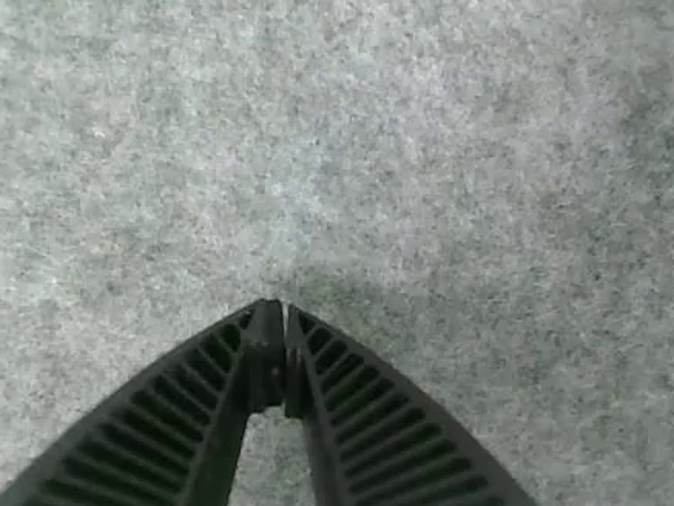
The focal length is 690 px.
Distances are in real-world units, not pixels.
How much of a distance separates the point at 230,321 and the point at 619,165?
0.087 meters

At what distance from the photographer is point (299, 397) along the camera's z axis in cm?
11.5

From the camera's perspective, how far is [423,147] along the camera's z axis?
0.470ft

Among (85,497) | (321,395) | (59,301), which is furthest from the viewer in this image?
(59,301)

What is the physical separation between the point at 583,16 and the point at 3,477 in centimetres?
14.9

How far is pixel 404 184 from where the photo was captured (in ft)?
0.468

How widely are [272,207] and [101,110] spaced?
3.9 centimetres

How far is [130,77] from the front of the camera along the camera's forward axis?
0.139m

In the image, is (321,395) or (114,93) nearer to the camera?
(321,395)

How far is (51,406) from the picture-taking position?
135 mm

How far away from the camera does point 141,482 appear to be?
0.084 metres

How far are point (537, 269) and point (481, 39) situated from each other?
50 millimetres

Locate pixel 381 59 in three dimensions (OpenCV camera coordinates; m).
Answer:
(0.009, -0.040, 0.143)

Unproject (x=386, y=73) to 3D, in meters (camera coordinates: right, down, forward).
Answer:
(0.010, -0.038, 0.143)

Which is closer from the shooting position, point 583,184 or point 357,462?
point 357,462

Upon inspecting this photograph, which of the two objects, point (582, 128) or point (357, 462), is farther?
point (582, 128)

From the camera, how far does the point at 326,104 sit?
14.2cm

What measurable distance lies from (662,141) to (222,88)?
0.306 feet

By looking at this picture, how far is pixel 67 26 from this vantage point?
138 mm

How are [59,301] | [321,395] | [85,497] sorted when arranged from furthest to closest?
[59,301] > [321,395] > [85,497]

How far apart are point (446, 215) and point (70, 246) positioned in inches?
2.97

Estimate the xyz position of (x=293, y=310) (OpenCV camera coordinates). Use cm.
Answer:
(-0.8, 1.0, 12.6)

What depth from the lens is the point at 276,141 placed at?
0.462 feet
